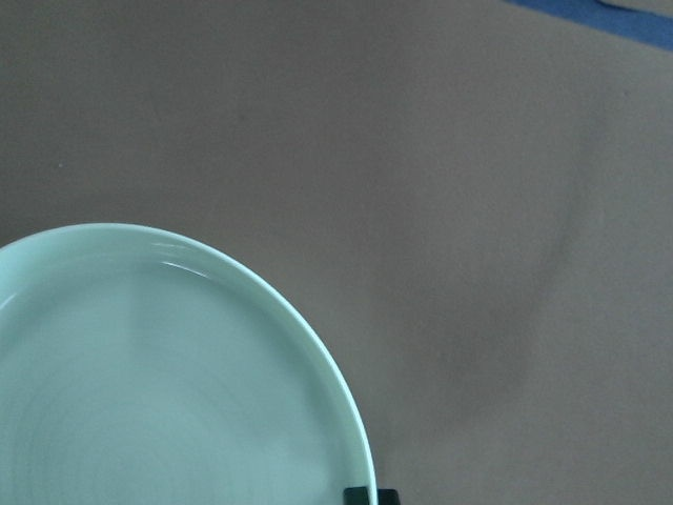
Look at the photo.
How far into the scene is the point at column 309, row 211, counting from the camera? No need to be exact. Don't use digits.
Seventeen centimetres.
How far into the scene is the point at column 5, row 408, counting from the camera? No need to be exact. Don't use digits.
Nineteen centimetres.
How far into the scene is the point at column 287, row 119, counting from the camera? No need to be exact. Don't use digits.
Seventeen centimetres.
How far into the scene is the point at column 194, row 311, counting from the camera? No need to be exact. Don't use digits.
Eighteen centimetres.
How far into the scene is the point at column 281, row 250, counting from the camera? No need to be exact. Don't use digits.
Seventeen centimetres.
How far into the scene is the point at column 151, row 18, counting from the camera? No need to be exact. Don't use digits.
Eighteen centimetres.
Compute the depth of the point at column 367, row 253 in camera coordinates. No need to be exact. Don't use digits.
Seventeen centimetres.
